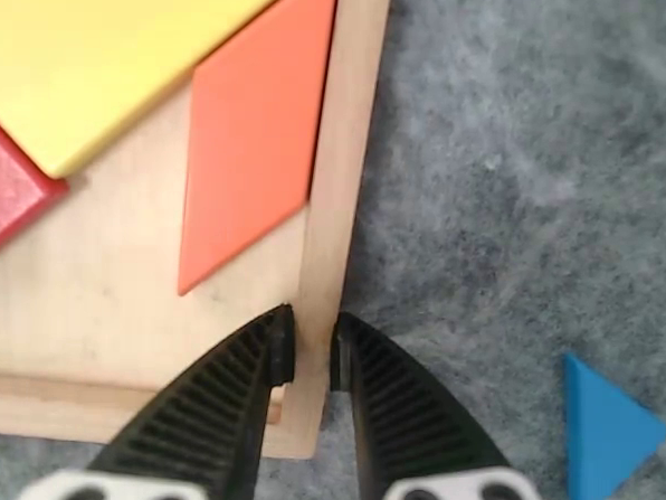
camera-to-wooden tray near (351, 144) distance	4.2in
camera depth of pixel (251, 161)	4.3in
pixel (114, 130) observed depth	4.1in
depth of pixel (450, 112)	4.4in
pixel (359, 161) distance from lens	4.3in
direct distance the wooden tray near (351, 144)–pixel (450, 112)	1.0in
